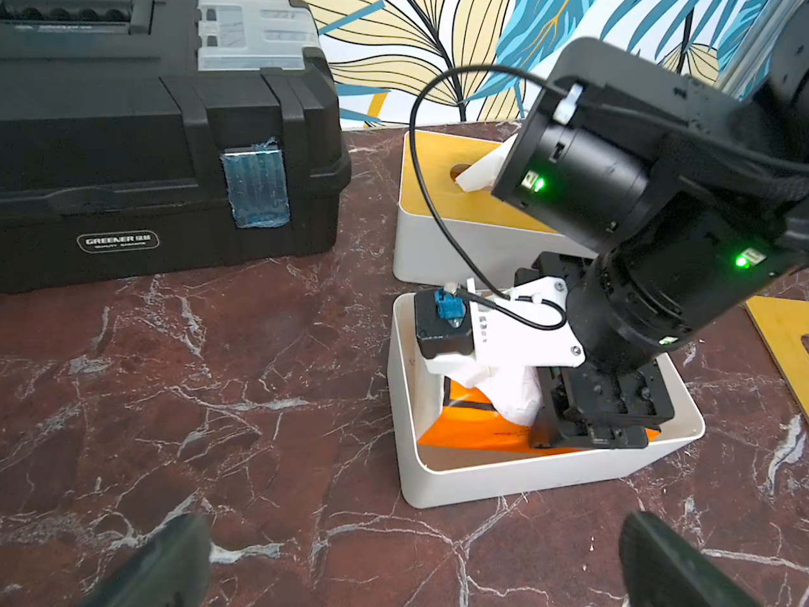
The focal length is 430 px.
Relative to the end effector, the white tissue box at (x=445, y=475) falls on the right.
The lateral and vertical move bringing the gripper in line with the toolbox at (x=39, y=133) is 10.0 inches to the left and 1.7 inches up.
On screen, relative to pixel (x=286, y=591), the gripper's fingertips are higher.
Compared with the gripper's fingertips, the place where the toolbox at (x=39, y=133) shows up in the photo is higher.
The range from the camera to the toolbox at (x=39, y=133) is 11.6 inches.
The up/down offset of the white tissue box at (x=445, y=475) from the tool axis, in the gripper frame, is 5.5 inches down.
